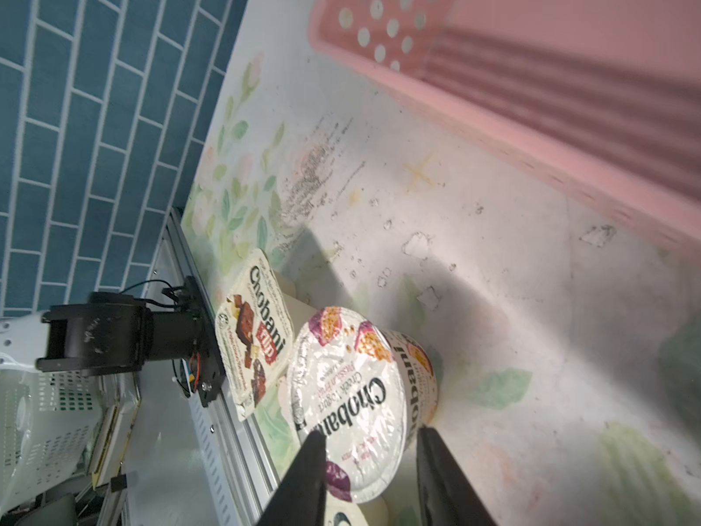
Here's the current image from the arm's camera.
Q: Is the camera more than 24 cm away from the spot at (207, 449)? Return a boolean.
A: True
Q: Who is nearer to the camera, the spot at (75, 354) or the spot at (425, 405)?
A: The spot at (425, 405)
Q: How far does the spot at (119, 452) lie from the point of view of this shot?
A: 64.3 cm
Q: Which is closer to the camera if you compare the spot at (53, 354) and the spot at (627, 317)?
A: The spot at (627, 317)
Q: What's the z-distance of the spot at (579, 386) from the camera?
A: 12.9 cm
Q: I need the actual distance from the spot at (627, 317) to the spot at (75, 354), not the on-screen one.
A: 46.3 cm
